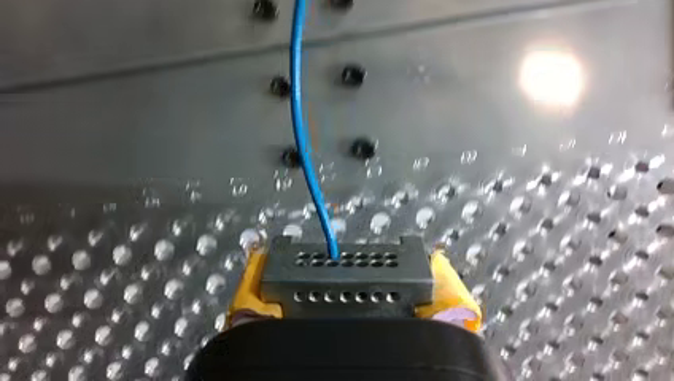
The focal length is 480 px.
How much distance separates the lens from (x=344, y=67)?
7.67 inches

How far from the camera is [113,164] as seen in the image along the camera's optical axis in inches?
8.29

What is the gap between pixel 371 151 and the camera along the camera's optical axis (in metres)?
0.20

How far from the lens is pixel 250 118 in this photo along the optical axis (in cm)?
20.2

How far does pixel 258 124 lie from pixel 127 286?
10.0cm

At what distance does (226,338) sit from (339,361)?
0.79 inches

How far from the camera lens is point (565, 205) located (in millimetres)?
206

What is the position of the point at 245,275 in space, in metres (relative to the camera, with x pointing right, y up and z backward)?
(-0.024, -0.019, -0.125)

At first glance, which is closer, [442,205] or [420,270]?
[420,270]

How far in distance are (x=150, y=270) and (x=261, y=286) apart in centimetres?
12.8

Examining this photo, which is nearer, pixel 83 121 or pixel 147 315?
pixel 83 121

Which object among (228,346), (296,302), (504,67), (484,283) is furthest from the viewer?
(484,283)

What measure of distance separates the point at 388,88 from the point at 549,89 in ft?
0.21

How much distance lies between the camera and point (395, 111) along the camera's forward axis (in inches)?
7.82

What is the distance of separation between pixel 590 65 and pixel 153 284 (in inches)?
8.32

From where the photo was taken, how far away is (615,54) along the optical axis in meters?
0.19

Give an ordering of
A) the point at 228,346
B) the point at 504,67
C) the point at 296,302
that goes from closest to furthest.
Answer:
1. the point at 228,346
2. the point at 296,302
3. the point at 504,67

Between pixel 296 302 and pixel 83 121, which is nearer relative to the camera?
pixel 296 302

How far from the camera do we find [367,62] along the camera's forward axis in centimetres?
19.4

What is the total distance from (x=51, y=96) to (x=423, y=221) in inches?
6.62

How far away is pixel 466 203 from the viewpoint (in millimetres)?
208

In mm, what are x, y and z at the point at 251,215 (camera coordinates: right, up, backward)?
(-39, -5, -214)

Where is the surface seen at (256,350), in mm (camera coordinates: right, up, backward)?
(-13, -24, -78)
